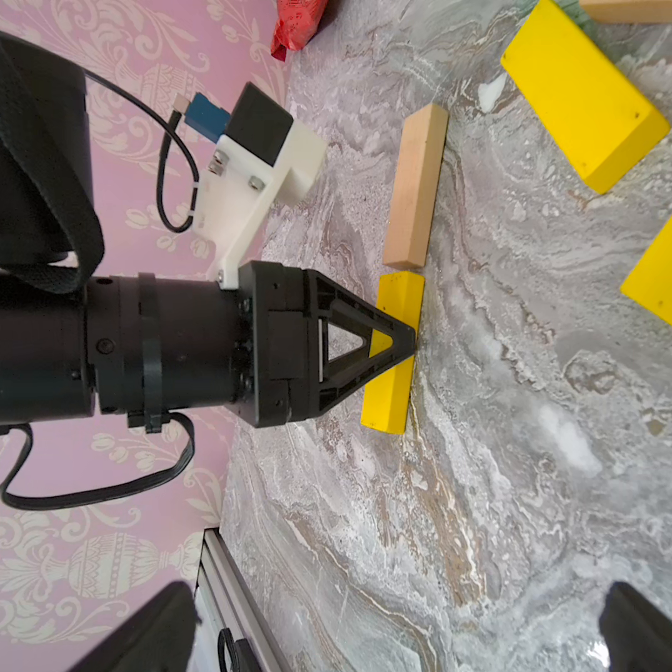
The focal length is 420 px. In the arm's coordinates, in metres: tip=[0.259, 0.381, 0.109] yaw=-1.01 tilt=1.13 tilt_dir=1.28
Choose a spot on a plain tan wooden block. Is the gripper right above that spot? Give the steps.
Plain tan wooden block: pixel (423, 134)
Where the gripper would land: (617, 570)
Error right in the image ~ -0.072 m
Error up in the image ~ 0.219 m
Image right, in the arm's axes = (cos(yaw), sin(yaw)) = (cos(-1.01), sin(-1.01)) = (0.532, -0.847)
Image up, in the arm's axes = (-sin(yaw), cos(yaw)) = (0.847, 0.532)
Move = error right * image right + error up * image up = -0.072 * (0.532, -0.847) + 0.219 * (0.847, 0.532) = (0.147, 0.177) m
Target = tip + move = (0.259, 0.381) + (0.147, 0.177) = (0.406, 0.558) m
Distance to move = sqrt(0.147**2 + 0.177**2) = 0.230 m
Lined up (within 0.02 m)? 0.230 >= 0.02, so no
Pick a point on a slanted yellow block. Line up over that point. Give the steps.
Slanted yellow block: pixel (602, 123)
Where the gripper would land: (617, 570)
Error right in the image ~ 0.027 m (as if seen from straight overhead; perspective puts the point's pixel left of the landing spot)
Error up in the image ~ 0.150 m
Image right, in the arm's axes = (cos(yaw), sin(yaw)) = (cos(-1.01), sin(-1.01)) = (0.532, -0.847)
Image up, in the arm's axes = (-sin(yaw), cos(yaw)) = (0.847, 0.532)
Move = error right * image right + error up * image up = 0.027 * (0.532, -0.847) + 0.150 * (0.847, 0.532) = (0.141, 0.057) m
Target = tip + move = (0.259, 0.381) + (0.141, 0.057) = (0.400, 0.438) m
Distance to move = sqrt(0.141**2 + 0.057**2) = 0.152 m
Lined up already (within 0.02 m)? 0.152 >= 0.02, so no
